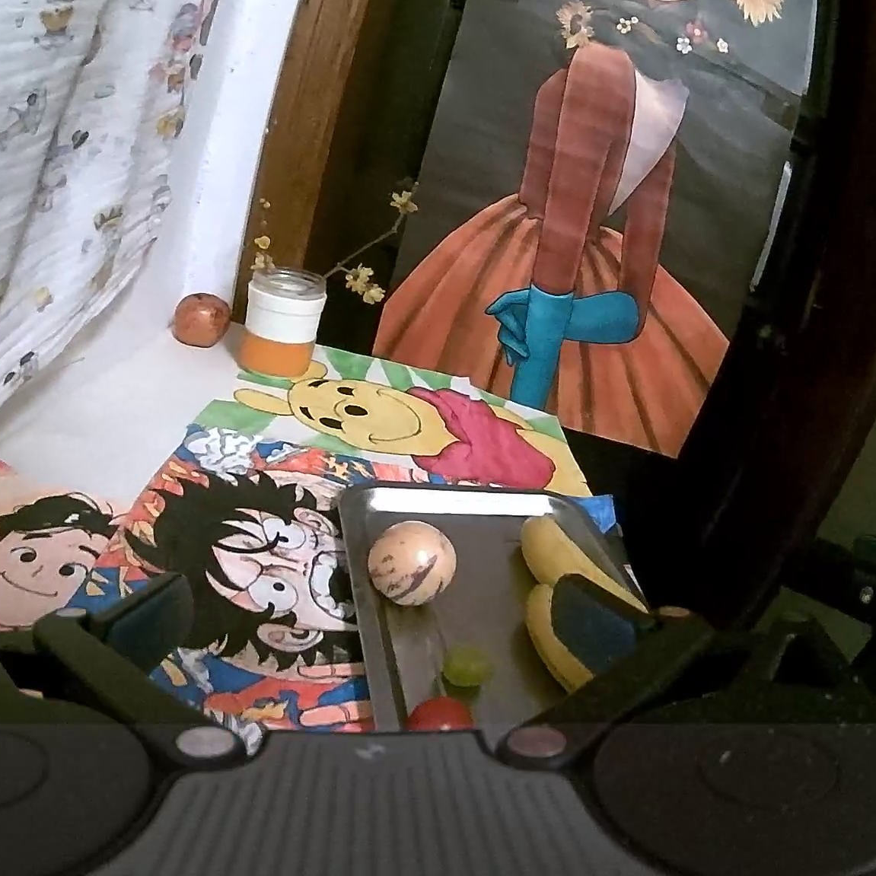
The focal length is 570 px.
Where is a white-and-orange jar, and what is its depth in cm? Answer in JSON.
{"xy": [285, 329], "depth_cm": 57.0}
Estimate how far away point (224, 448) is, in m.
0.450
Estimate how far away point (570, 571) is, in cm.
34.9
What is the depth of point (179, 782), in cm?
5.0
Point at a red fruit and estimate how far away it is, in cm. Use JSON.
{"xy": [441, 715], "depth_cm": 24.2}
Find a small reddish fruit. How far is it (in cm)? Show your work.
Location: (201, 320)
Edge pixels: (192, 346), (209, 293)
Size in pixels = √((209 − 192)² + (346 − 293)²) = 56 px
Physical size ≈ 6.3 cm
Distance from the camera = focal length × physical size / size in pixels = 570 × 6.3 / 56 = 64.1 cm
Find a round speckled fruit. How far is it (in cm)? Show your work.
Location: (412, 563)
Edge pixels: (381, 593), (441, 533)
Size in pixels = √((441 − 381)² + (593 − 533)²) = 85 px
Physical size ≈ 5.0 cm
Distance from the camera = focal length × physical size / size in pixels = 570 × 5.0 / 85 = 33.5 cm
